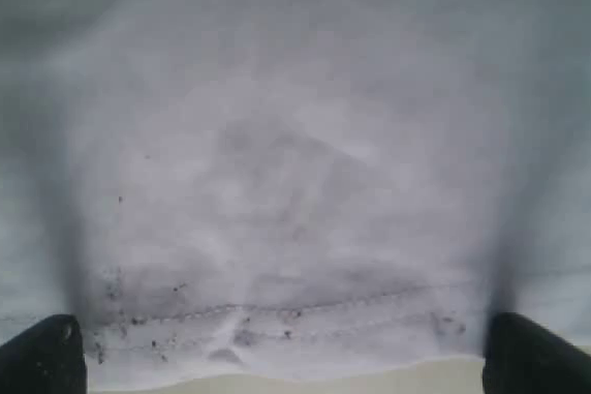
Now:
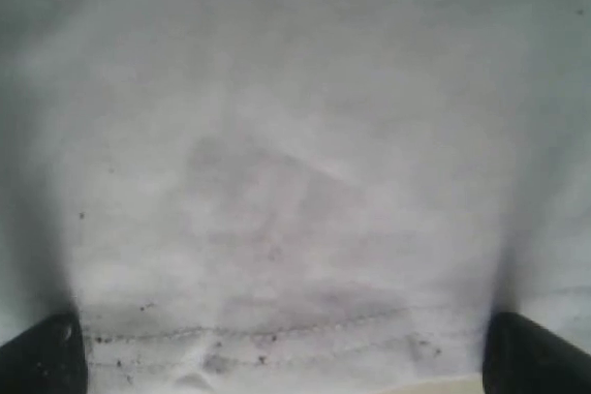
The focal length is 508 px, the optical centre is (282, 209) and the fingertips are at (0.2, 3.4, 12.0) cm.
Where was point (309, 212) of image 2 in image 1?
[331, 193]
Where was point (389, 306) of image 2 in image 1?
[411, 283]
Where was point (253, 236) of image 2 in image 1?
[278, 217]
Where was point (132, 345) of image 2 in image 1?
[166, 325]
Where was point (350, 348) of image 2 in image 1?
[373, 324]
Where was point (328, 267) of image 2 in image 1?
[350, 245]
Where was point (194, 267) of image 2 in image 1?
[224, 247]
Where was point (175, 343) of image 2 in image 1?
[207, 320]
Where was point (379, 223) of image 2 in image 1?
[398, 203]
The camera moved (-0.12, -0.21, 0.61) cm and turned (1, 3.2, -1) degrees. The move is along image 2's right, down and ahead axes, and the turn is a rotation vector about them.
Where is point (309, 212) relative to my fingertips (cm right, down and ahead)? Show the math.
In image 1: (331, 193)
Lens distortion: small
With the camera's turn undone = (331, 193) rotated by (-1, -3.2, 1) degrees = (303, 203)
Parallax in y = 203 - 212 = -9 px, too small to triangulate
Depth by eye ≈ 11.3 cm
Right of the camera = (x - centre x) * depth / focal length = (309 - 282) * 11.3 / 508 = 0.6 cm
Down from the camera = (y - centre y) * depth / focal length = (212 - 209) * 11.3 / 508 = 0.1 cm
Offset = (right, down, depth) - fingertips = (0.6, 0.1, 11.3) - (0.2, 3.4, 12.0) = (0.4, -3.3, -0.7) cm
If I closed now, would that point be between the fingertips? no
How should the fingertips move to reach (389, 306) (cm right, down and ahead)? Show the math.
In image 1: (411, 283)
Lens distortion: small
With the camera's turn undone = (411, 283) rotated by (-1, -3.2, 1) degrees = (380, 293)
Parallax in y = 293 - 306 = -13 px
Pixels from centre = 293 - 209 = 84 px
Depth = (focal length * move down - pixels from centre * move ahead) / parallax = (508 * (-0.21) - 84 * 0.61) / (-13) = (-106.68 - 51.24) / (-13) = -157.92 / (-13) = 12.1 cm
Right of the camera = (x - centre x) * depth / focal length = (389 - 282) * 12.1 / 508 = 2.5 cm
Down from the camera = (y - centre y) * depth / focal length = (306 - 209) * 12.1 / 508 = 2.3 cm
Offset = (right, down, depth) - fingertips = (2.5, 2.3, 12.1) - (0.2, 3.4, 12.0) = (2.3, -1.1, 0.1) cm
If I closed now, would that point be between the fingertips? maybe
